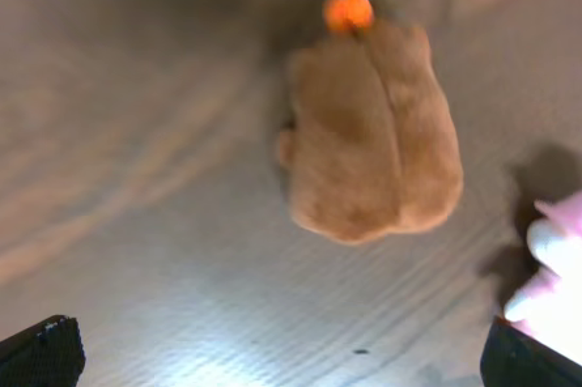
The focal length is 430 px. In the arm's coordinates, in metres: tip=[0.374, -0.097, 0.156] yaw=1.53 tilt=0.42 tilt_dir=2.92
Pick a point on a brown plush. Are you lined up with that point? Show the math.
Brown plush: at (368, 152)
Where the gripper would land: (256, 251)
Error right in the picture ≈ 0.044 m
Error up in the picture ≈ 0.053 m
Picture right, in the arm's axes = (cos(yaw), sin(yaw)) = (cos(1.53), sin(1.53)) = (0.041, 0.999)
Picture up, in the arm's axes = (-sin(yaw), cos(yaw)) = (-0.999, 0.041)
Move = error right × picture right + error up × picture up = 0.044 × (0.041, 0.999) + 0.053 × (-0.999, 0.041) = (-0.051, 0.046) m
Target = tip + move = (0.374, -0.097) + (-0.051, 0.046) = (0.323, -0.051) m
Distance to move = √((-0.051)² + 0.046²) = 0.069 m
Lined up (within 0.02 m)? 0.069 ≥ 0.02, so no
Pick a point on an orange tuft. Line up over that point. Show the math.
Orange tuft: at (348, 8)
Where the gripper would land: (256, 251)
Error right in the picture ≈ 0.043 m
Error up in the picture ≈ 0.127 m
Picture right, in the arm's axes = (cos(yaw), sin(yaw)) = (cos(1.53), sin(1.53)) = (0.041, 0.999)
Picture up, in the arm's axes = (-sin(yaw), cos(yaw)) = (-0.999, 0.041)
Move = error right × picture right + error up × picture up = 0.043 × (0.041, 0.999) + 0.127 × (-0.999, 0.041) = (-0.125, 0.048) m
Target = tip + move = (0.374, -0.097) + (-0.125, 0.048) = (0.249, -0.049) m
Distance to move = √((-0.125)² + 0.048²) = 0.134 m
Lined up to begin with (within 0.02 m)? 0.134 ≥ 0.02, so no
